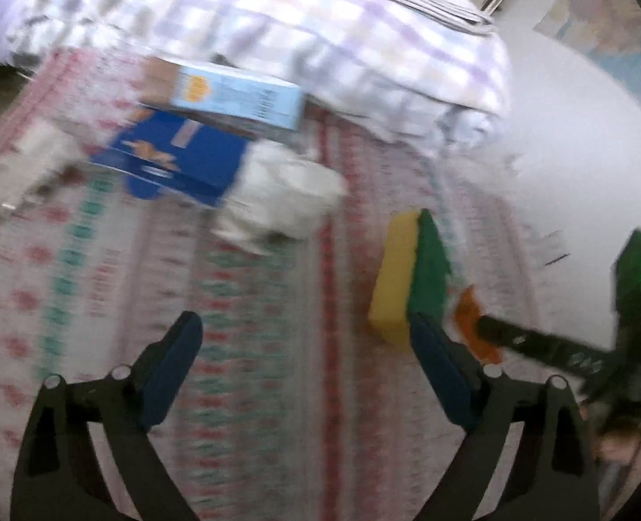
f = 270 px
Q: I'm checking: the light blue box located at x=237, y=95 further than 40 centimetres from the camera?
A: no
Q: How far is point x=492, y=157 from where the picture was taken?
A: 94.4 centimetres
Q: From the camera, how far is the dark blue box located at x=175, y=158?
A: 13.7 centimetres
Q: What's the z-distance of point x=296, y=190 from the camera?
A: 13.8 centimetres
